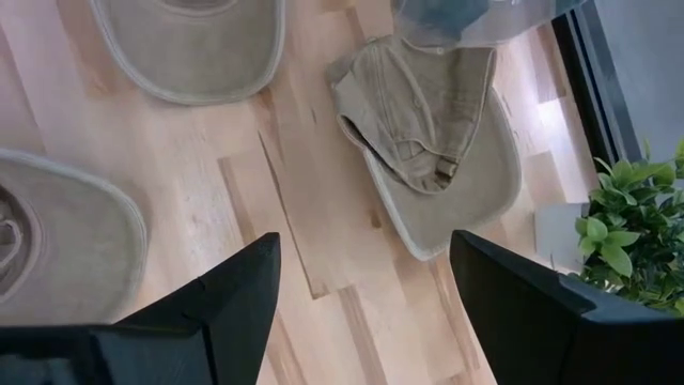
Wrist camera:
lateral delta fingertips to the crumpled tan hat at (429, 139)
A rough figure will do. right 81 millimetres
how far ahead of the gripper tips is the crumpled tan hat at (429, 139) along its axis
A rough figure will do. 258 millimetres
